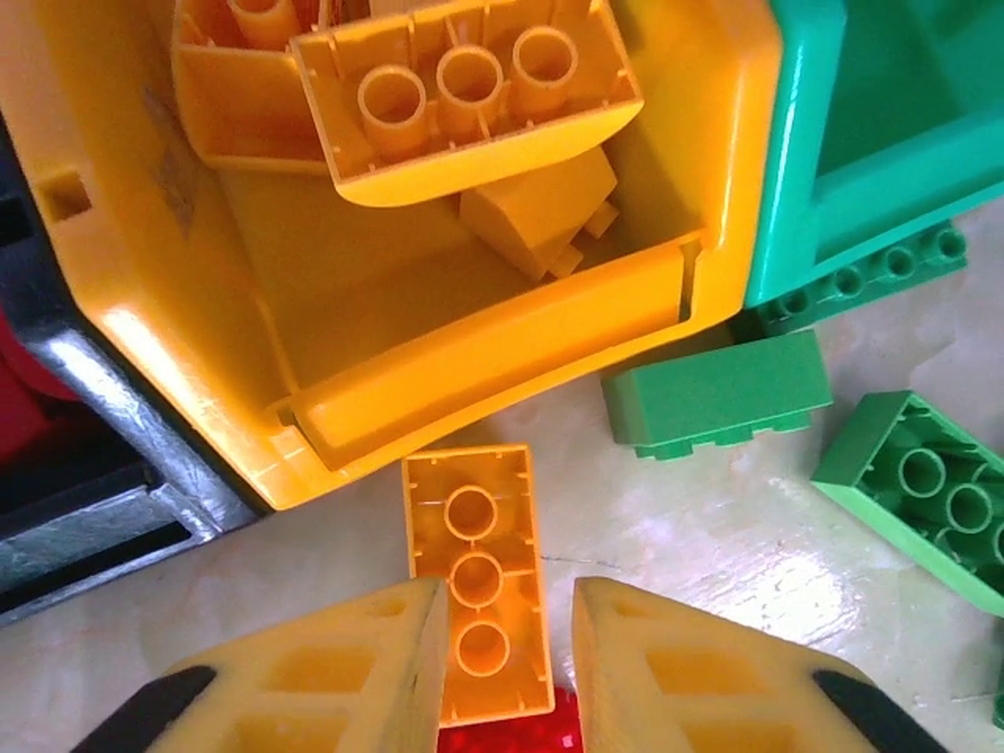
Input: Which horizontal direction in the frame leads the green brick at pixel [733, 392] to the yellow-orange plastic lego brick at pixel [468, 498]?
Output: left
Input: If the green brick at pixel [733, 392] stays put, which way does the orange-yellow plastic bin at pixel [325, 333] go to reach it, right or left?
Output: right
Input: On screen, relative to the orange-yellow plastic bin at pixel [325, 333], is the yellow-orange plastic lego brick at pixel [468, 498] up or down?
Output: down
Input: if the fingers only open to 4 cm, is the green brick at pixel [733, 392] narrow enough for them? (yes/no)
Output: yes
